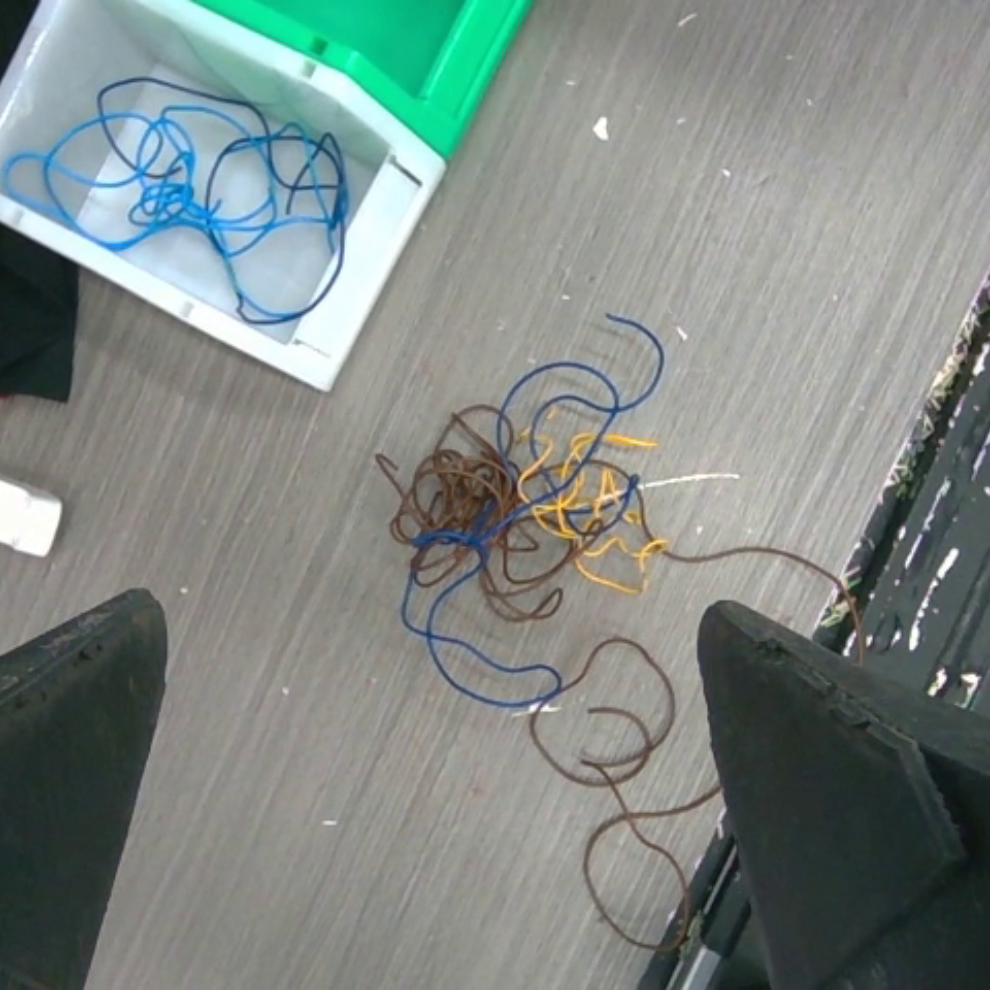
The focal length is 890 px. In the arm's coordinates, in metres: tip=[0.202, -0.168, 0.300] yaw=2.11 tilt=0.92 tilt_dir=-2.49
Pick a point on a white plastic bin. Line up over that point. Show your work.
White plastic bin: at (93, 42)
Going straight down, the gripper lands at: (525, 559)
Error right in the image ≈ -0.192 m
Error up in the image ≈ 0.238 m
Image right, in the arm's axes = (cos(yaw), sin(yaw)) = (cos(2.11), sin(2.11)) = (-0.513, 0.858)
Image up, in the arm's axes = (-sin(yaw), cos(yaw)) = (-0.858, -0.513)
Move = error right × image right + error up × image up = -0.192 × (-0.513, 0.858) + 0.238 × (-0.858, -0.513) = (-0.106, -0.287) m
Goal = tip + move = (0.202, -0.168) + (-0.106, -0.287) = (0.096, -0.455) m
Distance to move = √((-0.106)² + (-0.287)²) = 0.306 m
Lined up before moving (within 0.02 m)? 0.306 ≥ 0.02, so no
